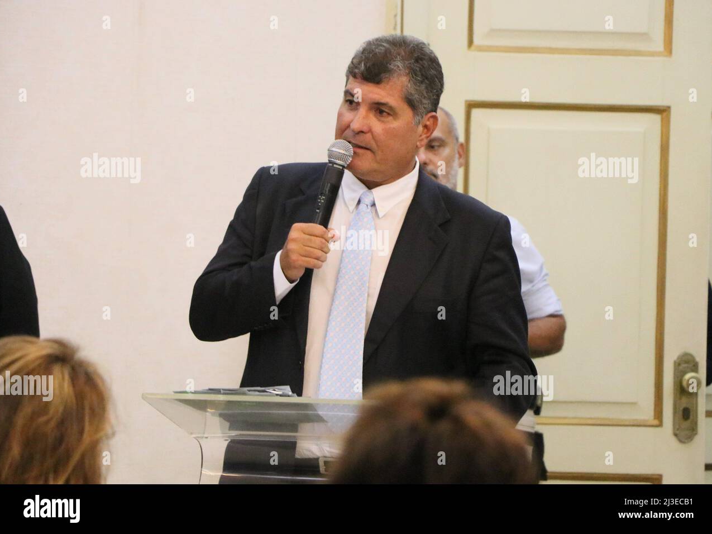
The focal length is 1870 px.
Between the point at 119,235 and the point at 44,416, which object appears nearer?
the point at 44,416

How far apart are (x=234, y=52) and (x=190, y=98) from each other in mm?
260

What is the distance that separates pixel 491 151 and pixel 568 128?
1.09ft

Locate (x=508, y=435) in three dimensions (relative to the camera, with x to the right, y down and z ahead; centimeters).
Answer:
(17, 19, 209)

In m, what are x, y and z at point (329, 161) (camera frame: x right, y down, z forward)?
(-0.07, -0.26, 4.68)

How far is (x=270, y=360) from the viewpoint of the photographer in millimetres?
4867

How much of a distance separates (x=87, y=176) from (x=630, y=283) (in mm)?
2288

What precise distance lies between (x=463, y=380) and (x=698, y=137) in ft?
10.1

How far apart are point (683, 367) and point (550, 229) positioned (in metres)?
0.77

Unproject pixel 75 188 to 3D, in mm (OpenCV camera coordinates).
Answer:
(-1172, -327, 7810)

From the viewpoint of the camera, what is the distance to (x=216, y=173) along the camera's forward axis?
7798 millimetres

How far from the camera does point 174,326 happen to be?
7.83 metres

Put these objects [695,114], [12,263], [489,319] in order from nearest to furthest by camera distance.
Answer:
[489,319] < [12,263] < [695,114]

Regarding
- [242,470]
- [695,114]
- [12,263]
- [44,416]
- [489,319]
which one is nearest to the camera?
[44,416]

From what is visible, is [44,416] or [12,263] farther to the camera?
[12,263]

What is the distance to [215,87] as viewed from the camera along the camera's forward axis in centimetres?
777

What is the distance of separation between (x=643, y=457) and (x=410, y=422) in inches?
218

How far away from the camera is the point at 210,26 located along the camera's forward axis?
774 cm

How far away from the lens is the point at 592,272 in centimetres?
760

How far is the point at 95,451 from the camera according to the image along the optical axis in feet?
9.50

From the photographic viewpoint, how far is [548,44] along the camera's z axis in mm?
7569

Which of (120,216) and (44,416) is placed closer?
(44,416)

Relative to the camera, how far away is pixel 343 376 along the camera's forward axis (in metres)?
4.66
